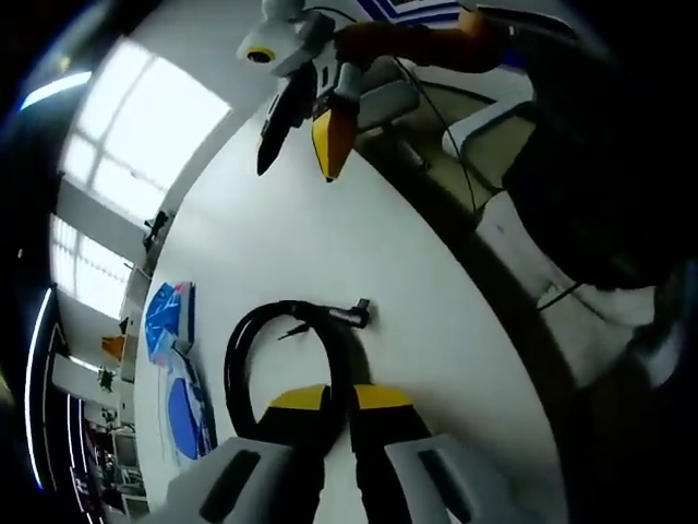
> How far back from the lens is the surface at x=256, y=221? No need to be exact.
It's roughly 0.29 meters from the lens.
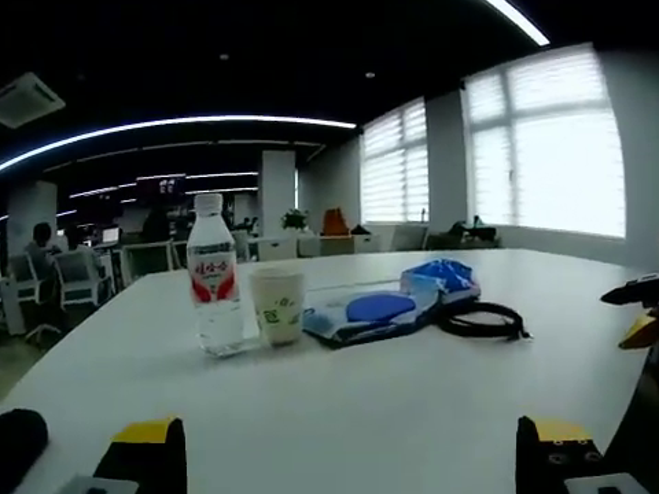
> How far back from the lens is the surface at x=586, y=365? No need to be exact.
It's roughly 0.20 meters from the lens.
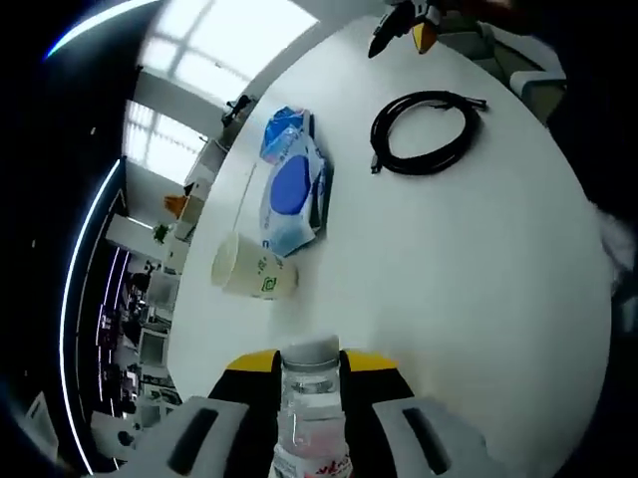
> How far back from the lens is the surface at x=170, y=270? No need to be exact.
It's roughly 2.60 meters from the lens.
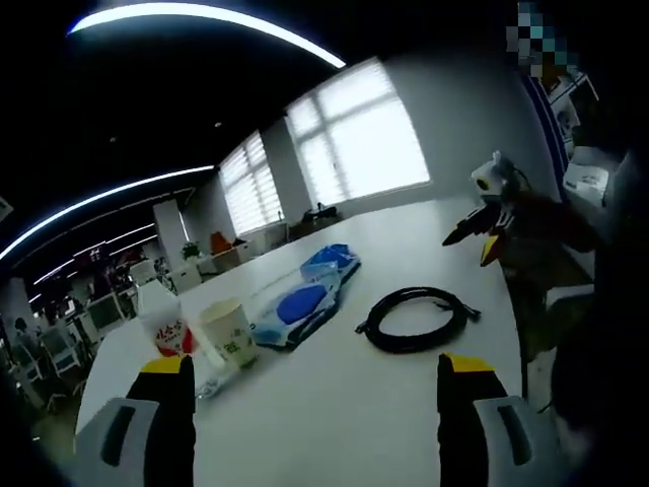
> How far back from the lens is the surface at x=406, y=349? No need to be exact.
It's roughly 0.21 meters from the lens.
